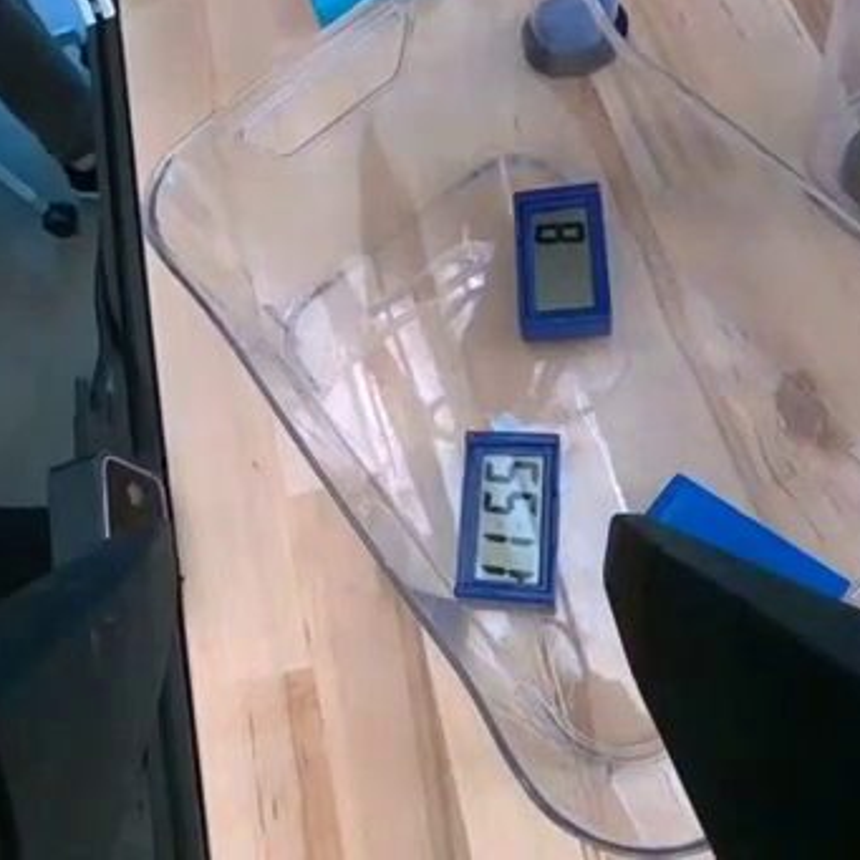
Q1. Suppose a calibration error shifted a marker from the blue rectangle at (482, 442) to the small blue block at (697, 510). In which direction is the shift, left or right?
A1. right

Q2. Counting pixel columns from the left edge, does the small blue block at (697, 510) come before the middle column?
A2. no

